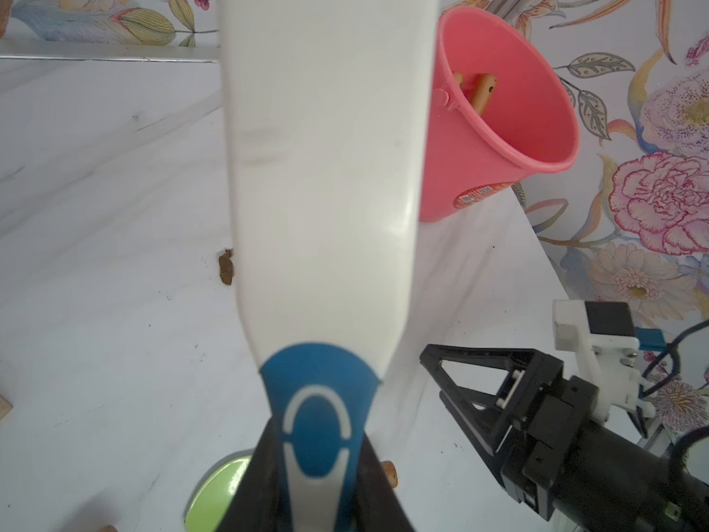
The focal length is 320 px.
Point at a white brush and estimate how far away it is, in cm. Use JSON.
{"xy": [322, 176], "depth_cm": 5.2}
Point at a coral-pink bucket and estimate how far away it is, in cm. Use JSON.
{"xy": [517, 129], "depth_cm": 42.6}
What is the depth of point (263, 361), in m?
0.059
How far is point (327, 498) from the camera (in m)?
0.060
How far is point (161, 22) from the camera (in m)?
0.403
